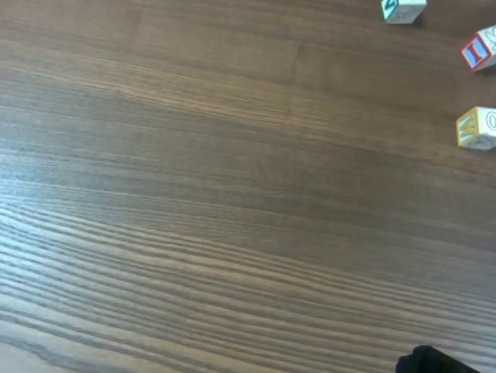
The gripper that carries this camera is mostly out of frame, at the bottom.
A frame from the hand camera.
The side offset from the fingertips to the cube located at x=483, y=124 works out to 10.4 inches right.
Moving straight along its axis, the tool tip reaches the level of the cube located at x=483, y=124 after 12.8 inches.
